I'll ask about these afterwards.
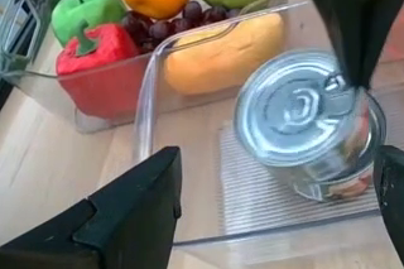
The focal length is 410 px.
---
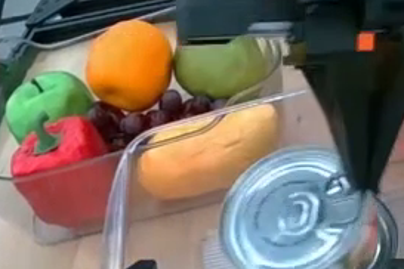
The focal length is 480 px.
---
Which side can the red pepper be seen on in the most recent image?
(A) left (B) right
(A)
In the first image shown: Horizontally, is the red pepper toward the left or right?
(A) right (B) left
(B)
